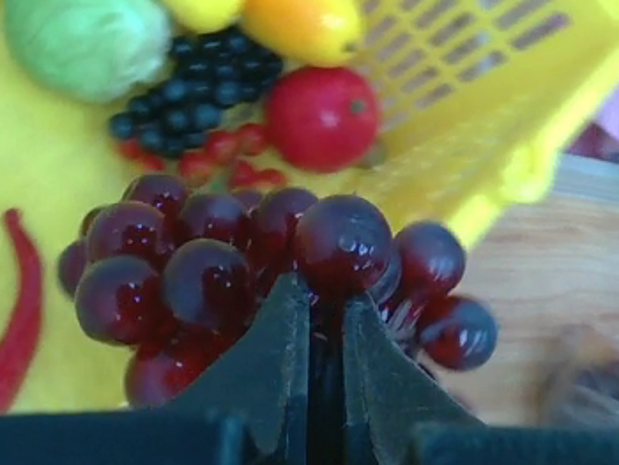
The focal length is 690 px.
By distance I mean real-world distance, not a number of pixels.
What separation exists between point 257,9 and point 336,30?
5.6 cm

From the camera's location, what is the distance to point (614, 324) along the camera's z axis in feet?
2.010

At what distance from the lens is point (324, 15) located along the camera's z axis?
44.0 cm

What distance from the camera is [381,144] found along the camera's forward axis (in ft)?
1.723

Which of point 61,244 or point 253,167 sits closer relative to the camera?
point 61,244

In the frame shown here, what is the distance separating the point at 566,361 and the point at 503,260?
9.7 cm

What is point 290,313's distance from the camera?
4.75 inches

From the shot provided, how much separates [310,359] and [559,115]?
251mm

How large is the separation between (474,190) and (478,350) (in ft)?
0.521

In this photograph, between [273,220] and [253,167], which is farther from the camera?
[253,167]

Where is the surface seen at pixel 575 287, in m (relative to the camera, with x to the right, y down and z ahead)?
(0.236, 0.048, 0.605)

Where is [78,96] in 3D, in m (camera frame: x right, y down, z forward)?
(-0.144, -0.085, 0.431)

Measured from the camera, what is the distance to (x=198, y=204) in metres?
0.174

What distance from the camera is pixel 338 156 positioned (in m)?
0.479

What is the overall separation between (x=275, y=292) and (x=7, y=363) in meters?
0.310

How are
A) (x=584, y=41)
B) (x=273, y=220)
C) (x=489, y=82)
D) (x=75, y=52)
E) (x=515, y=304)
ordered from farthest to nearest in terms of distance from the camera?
(x=515, y=304), (x=489, y=82), (x=75, y=52), (x=584, y=41), (x=273, y=220)

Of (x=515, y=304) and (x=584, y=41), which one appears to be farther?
(x=515, y=304)

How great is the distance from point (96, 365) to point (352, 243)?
34.4 centimetres

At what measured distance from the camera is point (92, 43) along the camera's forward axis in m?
0.403

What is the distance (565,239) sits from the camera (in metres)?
0.613

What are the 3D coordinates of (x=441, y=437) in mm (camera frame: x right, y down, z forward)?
(6, 10, 34)

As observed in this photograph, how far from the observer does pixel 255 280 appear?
0.156 meters

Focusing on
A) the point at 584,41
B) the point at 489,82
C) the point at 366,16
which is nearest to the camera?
the point at 584,41
